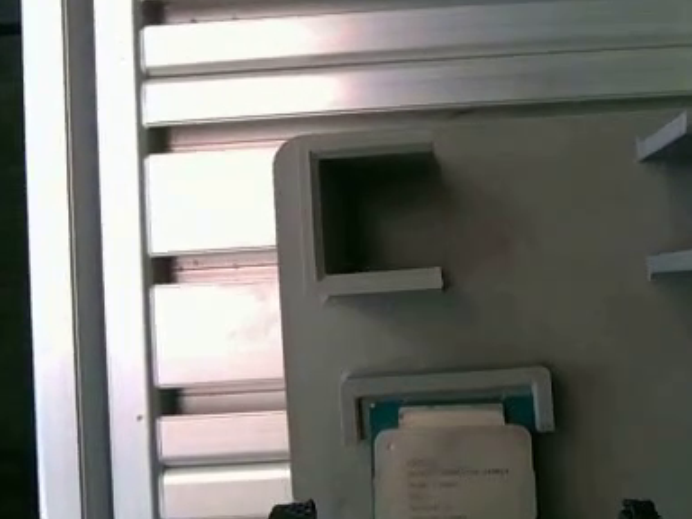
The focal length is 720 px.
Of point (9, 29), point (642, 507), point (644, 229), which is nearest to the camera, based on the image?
point (642, 507)

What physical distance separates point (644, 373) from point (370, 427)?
3.16 inches

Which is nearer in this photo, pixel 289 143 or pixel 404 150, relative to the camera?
pixel 404 150

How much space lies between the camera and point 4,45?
3.760 feet

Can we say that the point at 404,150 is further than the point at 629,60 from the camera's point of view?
No

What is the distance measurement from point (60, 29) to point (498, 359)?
0.550 feet

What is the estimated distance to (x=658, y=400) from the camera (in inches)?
7.84

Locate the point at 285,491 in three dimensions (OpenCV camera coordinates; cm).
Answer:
(-1.8, 6.9, 21.8)

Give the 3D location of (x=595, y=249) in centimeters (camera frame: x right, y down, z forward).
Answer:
(7.3, -0.3, 20.2)

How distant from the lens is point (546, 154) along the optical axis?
0.205 m

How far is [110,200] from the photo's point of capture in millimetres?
227

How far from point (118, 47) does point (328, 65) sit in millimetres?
66

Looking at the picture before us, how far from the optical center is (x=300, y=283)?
0.697 feet

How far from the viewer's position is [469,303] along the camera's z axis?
0.206 metres

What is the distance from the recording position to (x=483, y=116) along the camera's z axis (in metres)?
0.215

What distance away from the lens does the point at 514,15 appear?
0.702ft

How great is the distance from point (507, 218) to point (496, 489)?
0.075 m

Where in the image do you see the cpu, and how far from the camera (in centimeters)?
(455,482), 19.0 centimeters
